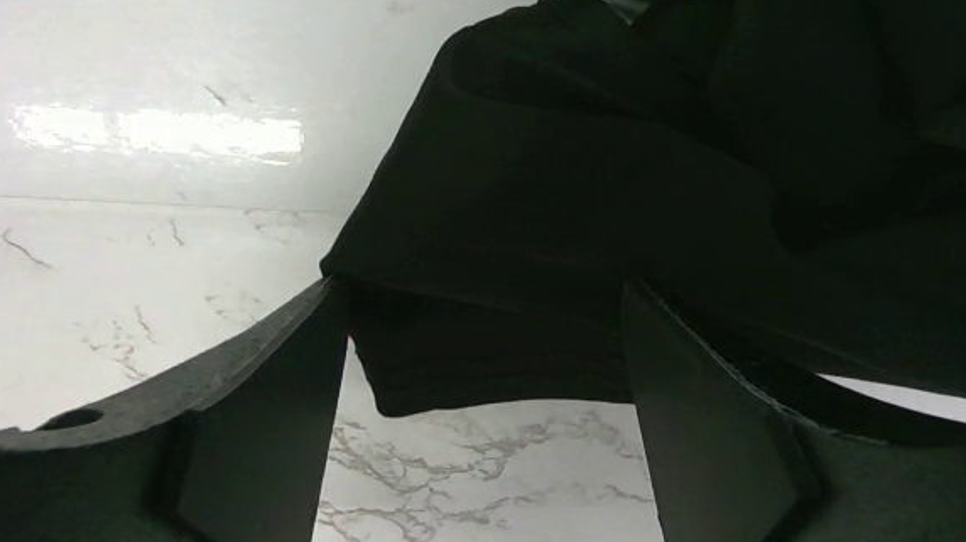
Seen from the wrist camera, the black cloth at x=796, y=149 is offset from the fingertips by 59 mm to the right.
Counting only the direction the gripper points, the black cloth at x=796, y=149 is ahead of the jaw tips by 7 mm.
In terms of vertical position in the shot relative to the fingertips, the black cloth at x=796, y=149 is further up.
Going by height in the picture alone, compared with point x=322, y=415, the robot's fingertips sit higher.
